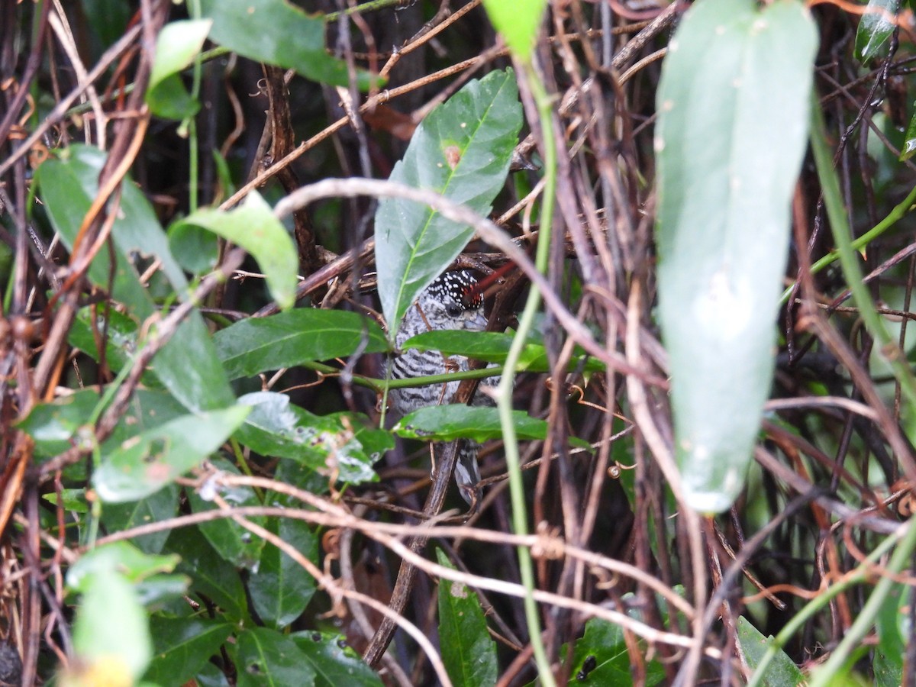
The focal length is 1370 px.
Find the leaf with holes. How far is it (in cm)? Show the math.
Location: (450, 172)
Opposite edges: (388, 333), (505, 69)
Span in the image = √((505 − 388)² + (333 − 69)²) = 289 px
Real span ≈ 11.2 cm
Depth = focal length × real span ÷ span in the image = 1370 × 11.2 ÷ 289 = 53.1 cm
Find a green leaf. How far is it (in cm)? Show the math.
Location: (125, 282)
Opposite edges: (61, 152), (220, 407)
Span in the image = √((220 − 61)² + (407 − 152)²) = 301 px
Real span ≈ 9.3 cm
Depth = focal length × real span ÷ span in the image = 1370 × 9.3 ÷ 301 = 42.3 cm
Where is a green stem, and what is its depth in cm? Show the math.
Location: (408, 380)
Opposite edges: (301, 366), (501, 372)
Span in the image = √((501 − 301)² + (372 − 366)²) = 200 px
Real span ≈ 8.0 cm
Depth = focal length × real span ÷ span in the image = 1370 × 8.0 ÷ 200 = 54.8 cm
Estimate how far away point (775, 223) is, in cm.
36.7
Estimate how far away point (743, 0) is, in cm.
39.2
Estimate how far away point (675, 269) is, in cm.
37.8
